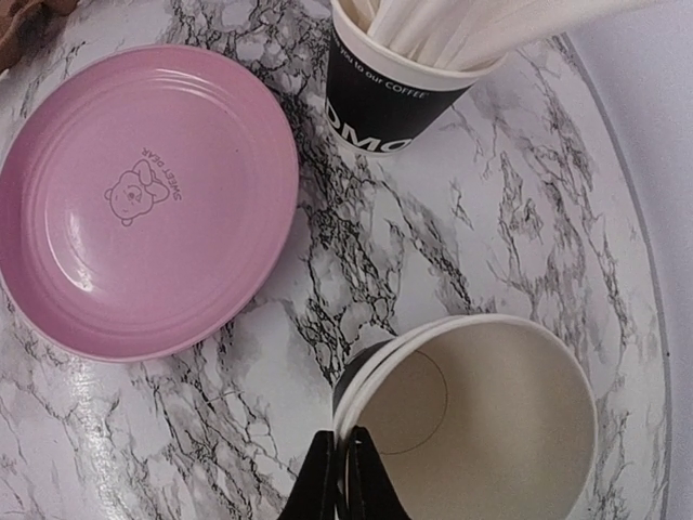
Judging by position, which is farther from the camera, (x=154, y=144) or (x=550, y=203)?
(x=550, y=203)

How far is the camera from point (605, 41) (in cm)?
29.5

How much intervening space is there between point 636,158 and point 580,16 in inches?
13.66

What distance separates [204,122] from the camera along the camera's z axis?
218 mm

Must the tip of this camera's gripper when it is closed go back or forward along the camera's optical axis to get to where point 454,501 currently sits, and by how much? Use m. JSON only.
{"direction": "forward", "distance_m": 0.031}

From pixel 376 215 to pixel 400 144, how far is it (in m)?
0.047

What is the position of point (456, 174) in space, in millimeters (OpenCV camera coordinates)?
(84, -58, 251)

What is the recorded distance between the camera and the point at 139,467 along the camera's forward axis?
0.582 ft

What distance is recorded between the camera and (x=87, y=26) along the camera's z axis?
0.738 feet

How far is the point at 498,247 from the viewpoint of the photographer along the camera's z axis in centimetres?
24.6

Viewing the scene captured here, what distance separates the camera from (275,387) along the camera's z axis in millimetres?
203

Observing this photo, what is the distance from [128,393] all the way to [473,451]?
187mm

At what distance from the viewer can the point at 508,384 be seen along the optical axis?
0.416 feet

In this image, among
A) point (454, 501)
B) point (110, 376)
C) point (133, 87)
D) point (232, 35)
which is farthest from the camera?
point (232, 35)

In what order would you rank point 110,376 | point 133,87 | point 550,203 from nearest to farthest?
point 110,376
point 133,87
point 550,203

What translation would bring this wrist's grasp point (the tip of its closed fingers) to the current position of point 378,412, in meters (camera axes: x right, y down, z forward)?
(0.018, 0.020, 0.069)

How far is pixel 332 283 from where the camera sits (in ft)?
0.724

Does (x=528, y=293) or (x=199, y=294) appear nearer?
(x=199, y=294)

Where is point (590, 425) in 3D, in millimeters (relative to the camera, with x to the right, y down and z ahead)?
(85, 56, 97)

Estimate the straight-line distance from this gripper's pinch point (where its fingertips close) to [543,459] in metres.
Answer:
0.081

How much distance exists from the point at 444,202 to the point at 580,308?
0.143m

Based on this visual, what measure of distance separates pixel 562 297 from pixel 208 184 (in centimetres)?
26.3

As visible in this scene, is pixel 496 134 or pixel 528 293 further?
pixel 496 134

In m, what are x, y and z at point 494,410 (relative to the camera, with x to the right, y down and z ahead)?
(0.064, 0.062, 0.135)

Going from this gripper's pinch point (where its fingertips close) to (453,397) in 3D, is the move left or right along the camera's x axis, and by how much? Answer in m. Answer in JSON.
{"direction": "right", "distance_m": 0.052}

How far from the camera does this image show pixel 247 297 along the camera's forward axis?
0.596 feet

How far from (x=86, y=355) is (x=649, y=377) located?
44.2 centimetres
